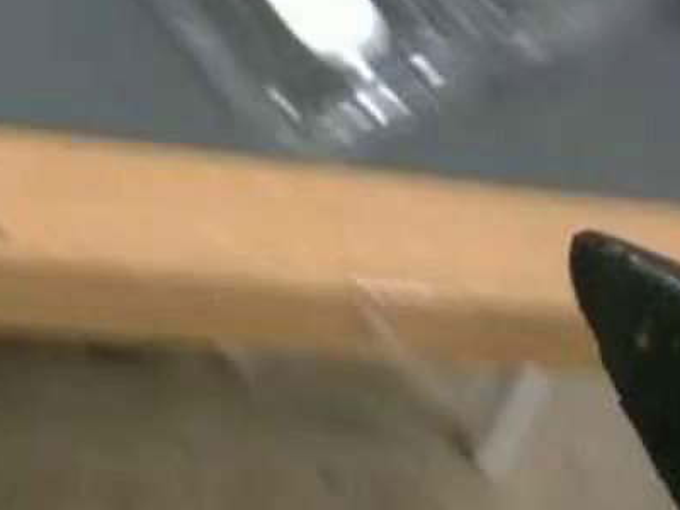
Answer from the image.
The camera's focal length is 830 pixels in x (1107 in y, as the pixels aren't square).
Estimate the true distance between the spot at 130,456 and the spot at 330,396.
33.4 cm.
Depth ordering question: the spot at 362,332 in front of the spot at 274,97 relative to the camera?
Yes.
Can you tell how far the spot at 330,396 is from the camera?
130.7 cm.
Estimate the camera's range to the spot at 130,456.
111.1 cm.
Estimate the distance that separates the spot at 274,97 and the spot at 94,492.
85.0 cm.
